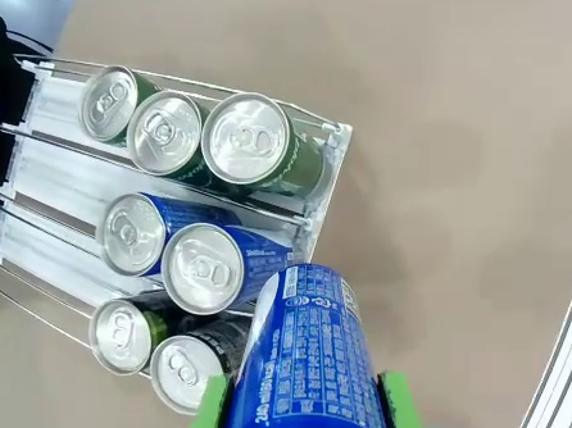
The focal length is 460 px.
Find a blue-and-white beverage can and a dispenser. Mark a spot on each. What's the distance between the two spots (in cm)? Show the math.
Blue-and-white beverage can: at (309, 391), depth ≈ 11.3 cm
Dispenser: at (51, 186), depth ≈ 44.4 cm
Difference across the image ≈ 29.9 cm
Depth difference = 44.4 - 11.3 = 33.1 cm
Straight-line distance = √(difference across the image² + depth difference²) = √(29.9² + 33.1²) = 44.6 cm
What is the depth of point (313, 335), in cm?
14.4
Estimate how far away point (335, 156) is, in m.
0.375
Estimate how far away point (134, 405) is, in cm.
43.3
